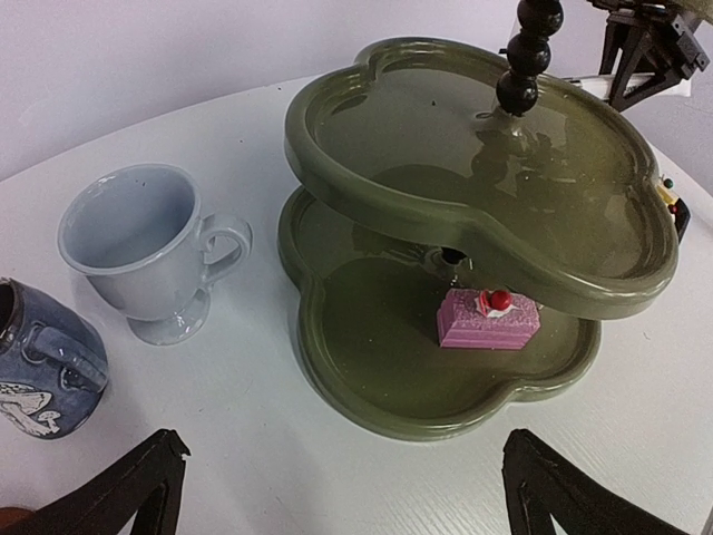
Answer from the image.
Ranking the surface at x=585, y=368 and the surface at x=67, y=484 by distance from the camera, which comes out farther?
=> surface at x=585, y=368
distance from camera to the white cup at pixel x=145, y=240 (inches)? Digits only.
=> 9.1
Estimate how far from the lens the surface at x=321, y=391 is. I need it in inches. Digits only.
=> 9.0
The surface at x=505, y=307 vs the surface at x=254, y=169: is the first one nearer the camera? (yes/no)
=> Yes
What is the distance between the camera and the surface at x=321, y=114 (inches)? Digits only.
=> 7.6
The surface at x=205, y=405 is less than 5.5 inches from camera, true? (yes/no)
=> No
